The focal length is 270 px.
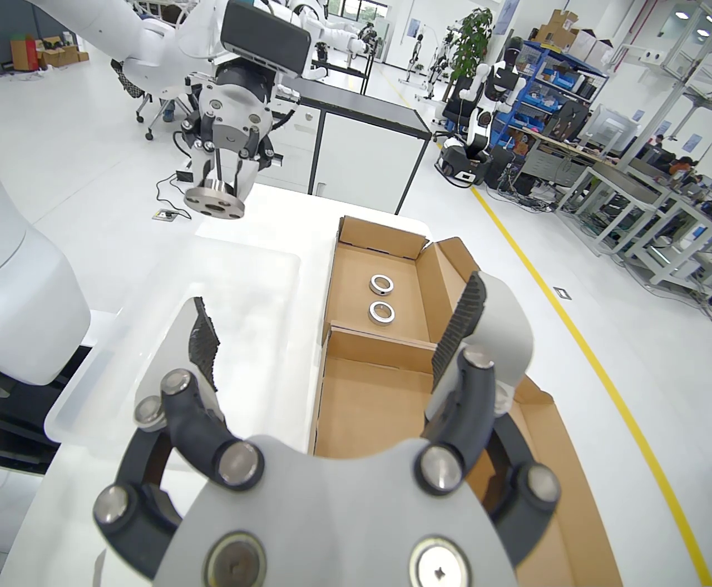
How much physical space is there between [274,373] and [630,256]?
445.7 centimetres

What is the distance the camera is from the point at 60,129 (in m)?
2.346

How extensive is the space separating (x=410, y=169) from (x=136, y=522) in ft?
3.546

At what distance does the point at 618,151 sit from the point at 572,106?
1.006m

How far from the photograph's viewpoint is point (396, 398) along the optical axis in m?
0.407

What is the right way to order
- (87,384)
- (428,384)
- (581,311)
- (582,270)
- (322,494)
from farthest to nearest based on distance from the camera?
(582,270) → (581,311) → (428,384) → (87,384) → (322,494)

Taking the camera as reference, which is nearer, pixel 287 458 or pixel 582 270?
pixel 287 458

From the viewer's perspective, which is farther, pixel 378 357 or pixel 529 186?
pixel 529 186

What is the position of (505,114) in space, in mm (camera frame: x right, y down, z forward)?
(2480, -2572, 3907)

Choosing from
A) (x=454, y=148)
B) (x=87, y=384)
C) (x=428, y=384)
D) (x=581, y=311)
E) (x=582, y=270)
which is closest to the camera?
(x=87, y=384)

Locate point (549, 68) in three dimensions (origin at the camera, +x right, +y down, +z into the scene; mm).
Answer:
(3317, -3448, 3943)

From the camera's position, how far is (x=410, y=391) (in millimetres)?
422

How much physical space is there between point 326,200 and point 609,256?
3865mm

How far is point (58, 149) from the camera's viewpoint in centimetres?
210.4

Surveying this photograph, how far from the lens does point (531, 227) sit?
117.76 inches

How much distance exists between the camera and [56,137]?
7.316 feet

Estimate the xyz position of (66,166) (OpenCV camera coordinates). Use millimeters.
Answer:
(-2135, -902, 1952)

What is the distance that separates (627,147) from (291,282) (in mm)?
5338

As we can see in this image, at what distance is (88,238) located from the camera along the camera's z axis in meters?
1.520

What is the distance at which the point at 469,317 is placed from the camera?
9.4 cm

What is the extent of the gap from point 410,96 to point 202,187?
6.088 m

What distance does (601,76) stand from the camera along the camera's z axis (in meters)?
3.873

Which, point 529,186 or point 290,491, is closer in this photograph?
point 290,491
